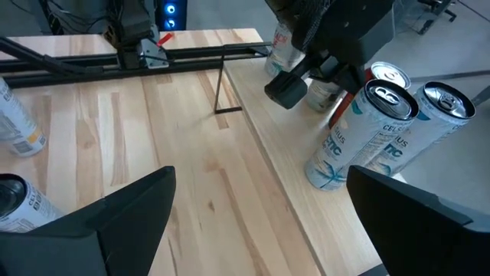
Prompt: If a curtain were drawn across the photo starting from the left edge, would the red can at (381, 71) be hidden before the centre is?
Response: no

Prompt: Which would survive longer if the image were gradually cropped from the right: the red can at (381, 71) or the pale can at (27, 211)?
Response: the pale can

